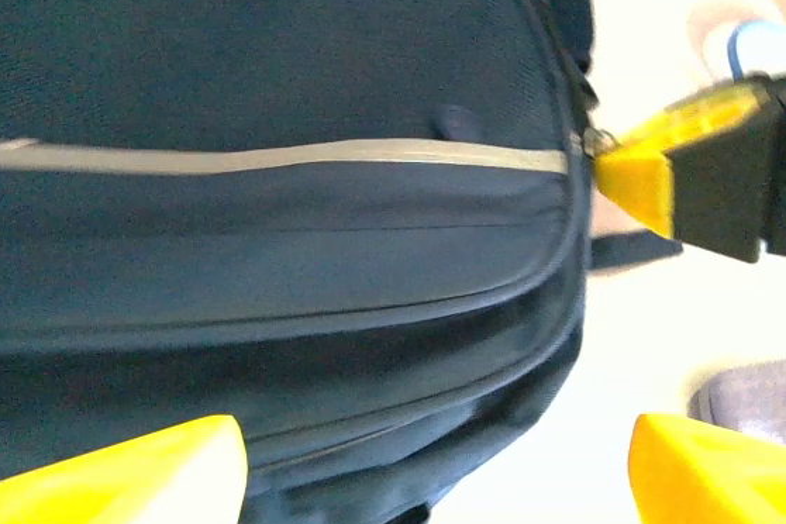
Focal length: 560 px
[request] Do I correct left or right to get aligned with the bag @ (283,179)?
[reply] left
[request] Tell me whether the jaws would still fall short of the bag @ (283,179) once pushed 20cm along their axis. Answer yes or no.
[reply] no
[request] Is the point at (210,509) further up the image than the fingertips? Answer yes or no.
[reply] no
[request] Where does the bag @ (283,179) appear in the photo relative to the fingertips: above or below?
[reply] above
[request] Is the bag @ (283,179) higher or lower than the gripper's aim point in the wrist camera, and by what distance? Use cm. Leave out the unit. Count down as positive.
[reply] -1.7
